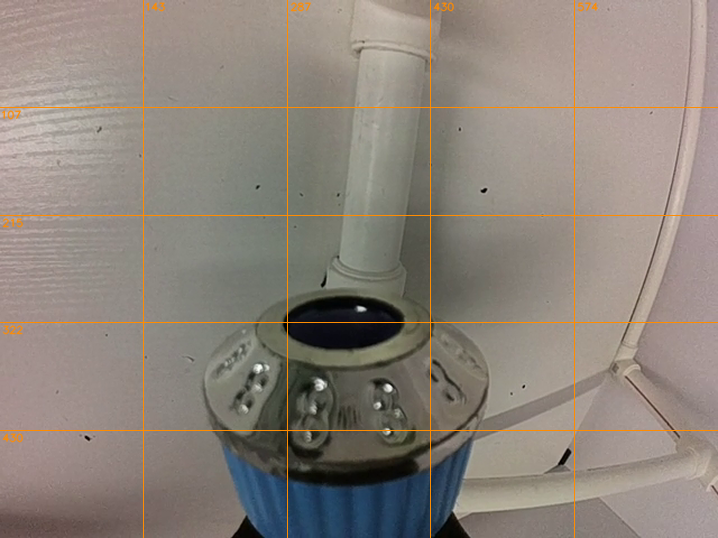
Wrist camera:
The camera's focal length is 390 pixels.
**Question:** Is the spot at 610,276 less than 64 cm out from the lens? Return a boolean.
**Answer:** True

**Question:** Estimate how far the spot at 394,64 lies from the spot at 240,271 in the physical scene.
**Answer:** 10.4 cm.

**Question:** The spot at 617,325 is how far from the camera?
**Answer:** 36.0 cm.

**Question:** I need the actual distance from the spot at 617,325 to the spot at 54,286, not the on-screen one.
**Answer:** 48.5 cm.

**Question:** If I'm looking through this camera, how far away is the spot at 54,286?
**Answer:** 12.6 cm.

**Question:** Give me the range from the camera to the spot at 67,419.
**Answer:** 14.7 cm.

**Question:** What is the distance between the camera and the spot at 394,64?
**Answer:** 12.8 cm.

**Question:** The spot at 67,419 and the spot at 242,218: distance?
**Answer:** 13.6 cm.

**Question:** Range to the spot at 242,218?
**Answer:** 15.1 cm.

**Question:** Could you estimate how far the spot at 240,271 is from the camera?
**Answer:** 16.0 cm.

